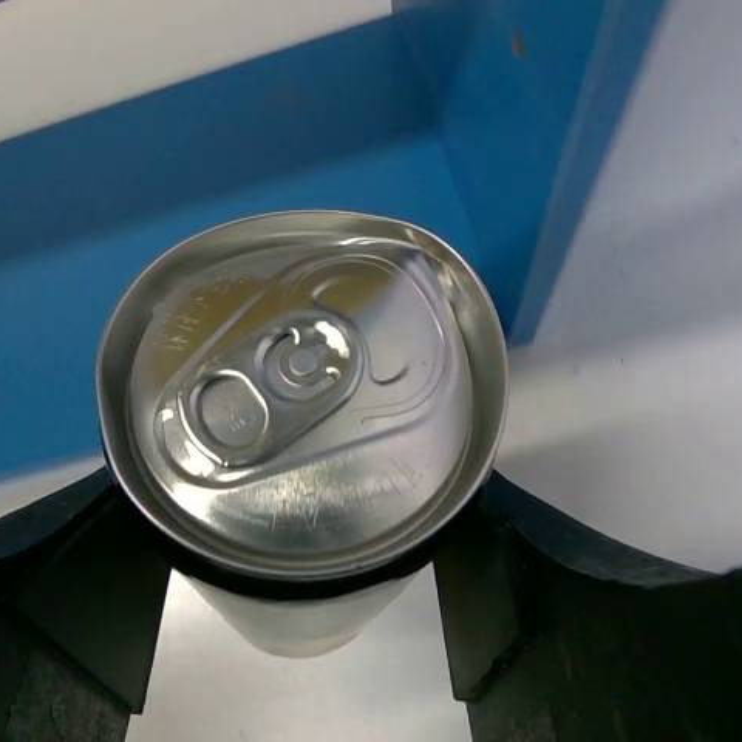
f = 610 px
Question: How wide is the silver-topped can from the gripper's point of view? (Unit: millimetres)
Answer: 58

